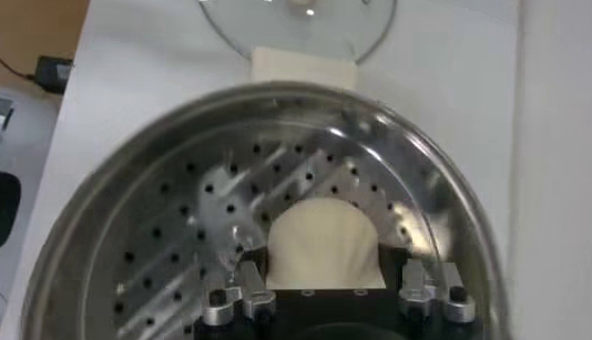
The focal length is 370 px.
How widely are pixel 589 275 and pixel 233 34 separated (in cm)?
51.2

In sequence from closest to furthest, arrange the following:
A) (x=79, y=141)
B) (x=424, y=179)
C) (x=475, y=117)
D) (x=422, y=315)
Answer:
(x=422, y=315), (x=424, y=179), (x=79, y=141), (x=475, y=117)

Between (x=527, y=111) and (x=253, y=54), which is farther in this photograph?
(x=527, y=111)

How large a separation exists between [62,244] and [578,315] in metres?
0.521

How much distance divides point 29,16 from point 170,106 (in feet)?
3.256

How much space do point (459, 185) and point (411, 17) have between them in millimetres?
318

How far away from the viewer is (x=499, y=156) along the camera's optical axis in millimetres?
474

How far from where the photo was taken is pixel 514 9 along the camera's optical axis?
1.667ft

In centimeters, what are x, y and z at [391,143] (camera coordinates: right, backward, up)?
(7.0, -26.5, 1.9)

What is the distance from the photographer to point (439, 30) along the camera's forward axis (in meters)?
0.482

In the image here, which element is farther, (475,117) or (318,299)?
(475,117)

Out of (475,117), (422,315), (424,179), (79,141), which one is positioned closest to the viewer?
(422,315)

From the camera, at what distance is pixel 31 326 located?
19.3 centimetres

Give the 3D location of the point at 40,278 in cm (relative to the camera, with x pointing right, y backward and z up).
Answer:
(-13.6, -20.0, -5.8)

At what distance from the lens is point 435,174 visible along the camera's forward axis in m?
0.251

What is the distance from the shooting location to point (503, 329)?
214 millimetres

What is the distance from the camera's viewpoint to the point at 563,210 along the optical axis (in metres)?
0.461

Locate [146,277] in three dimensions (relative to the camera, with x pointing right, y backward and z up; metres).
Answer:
(-0.107, -0.268, -0.077)

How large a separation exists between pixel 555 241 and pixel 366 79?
1.057 feet

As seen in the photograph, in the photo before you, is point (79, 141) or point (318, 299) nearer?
point (318, 299)

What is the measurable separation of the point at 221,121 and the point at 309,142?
0.235 ft

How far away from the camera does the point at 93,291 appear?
0.818ft

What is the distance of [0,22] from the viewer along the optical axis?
1.080 meters
